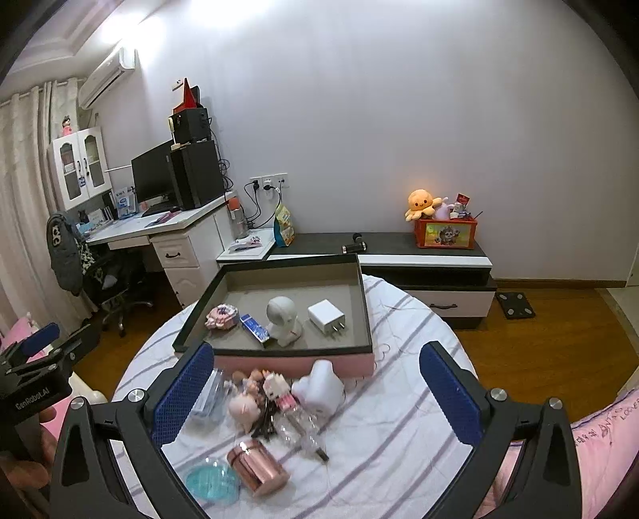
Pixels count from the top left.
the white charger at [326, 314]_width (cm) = 5.8
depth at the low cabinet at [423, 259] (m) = 1.101
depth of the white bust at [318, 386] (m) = 0.249
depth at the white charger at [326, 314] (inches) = 14.7
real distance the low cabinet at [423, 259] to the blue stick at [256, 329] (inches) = 38.0
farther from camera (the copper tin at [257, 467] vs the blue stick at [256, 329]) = blue stick
